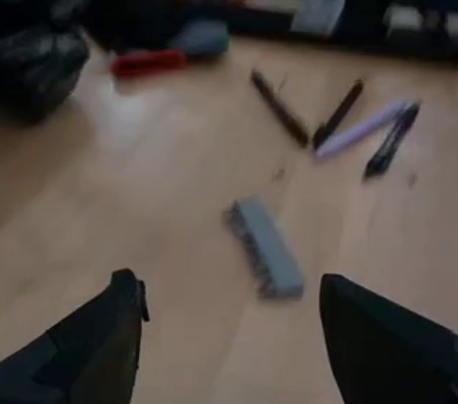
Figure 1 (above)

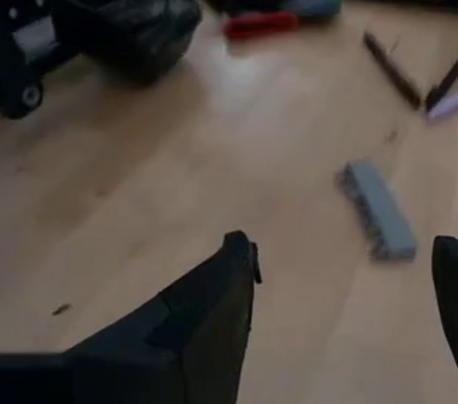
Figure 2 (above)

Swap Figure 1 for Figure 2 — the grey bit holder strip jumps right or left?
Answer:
right
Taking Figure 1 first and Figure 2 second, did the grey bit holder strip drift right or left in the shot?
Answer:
right
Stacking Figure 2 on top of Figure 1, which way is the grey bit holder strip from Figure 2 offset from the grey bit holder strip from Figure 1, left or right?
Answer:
right
